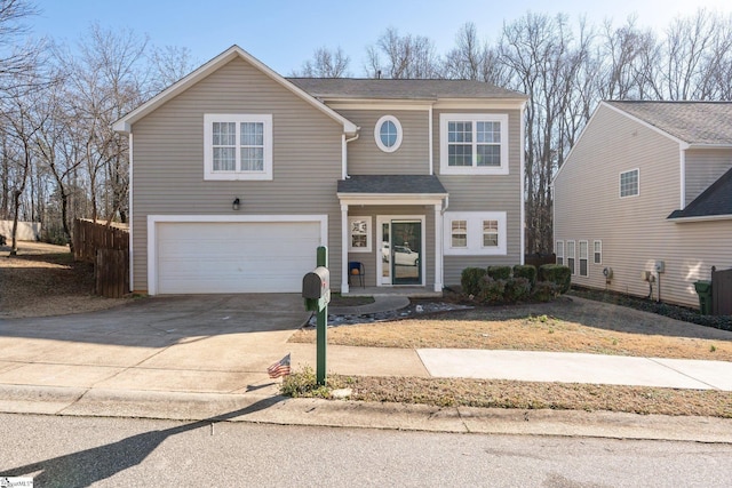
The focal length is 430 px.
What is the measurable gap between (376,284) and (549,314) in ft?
18.1

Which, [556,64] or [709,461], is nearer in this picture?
[709,461]

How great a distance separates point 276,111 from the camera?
42.2 feet

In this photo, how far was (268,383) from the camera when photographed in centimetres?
490

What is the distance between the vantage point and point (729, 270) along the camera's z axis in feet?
39.5

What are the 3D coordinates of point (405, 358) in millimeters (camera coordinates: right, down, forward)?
(567, 1642, 6164)

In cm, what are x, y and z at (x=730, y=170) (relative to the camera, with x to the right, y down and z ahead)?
(1222, -246, 1441)

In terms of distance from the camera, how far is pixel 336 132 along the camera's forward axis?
13.0 meters

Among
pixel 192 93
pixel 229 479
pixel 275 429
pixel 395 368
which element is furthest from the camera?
pixel 192 93

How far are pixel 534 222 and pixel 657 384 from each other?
90.4 feet

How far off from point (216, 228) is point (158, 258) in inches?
75.8

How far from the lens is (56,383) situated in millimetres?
4789

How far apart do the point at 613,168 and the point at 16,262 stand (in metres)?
23.2

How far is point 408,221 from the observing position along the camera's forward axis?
547 inches

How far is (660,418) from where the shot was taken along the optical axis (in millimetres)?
4238

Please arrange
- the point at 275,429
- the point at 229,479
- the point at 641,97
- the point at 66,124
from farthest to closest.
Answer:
the point at 641,97 → the point at 66,124 → the point at 275,429 → the point at 229,479

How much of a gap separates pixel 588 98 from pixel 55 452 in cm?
3625

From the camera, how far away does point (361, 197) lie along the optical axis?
12.3 meters

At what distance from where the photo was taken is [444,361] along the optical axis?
6.03m

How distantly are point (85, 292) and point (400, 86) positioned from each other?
12.5 meters

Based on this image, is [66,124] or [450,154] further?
[66,124]

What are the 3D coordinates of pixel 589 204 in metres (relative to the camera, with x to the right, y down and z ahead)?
(10.55, -1.89, 20.25)

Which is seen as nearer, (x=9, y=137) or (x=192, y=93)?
(x=192, y=93)
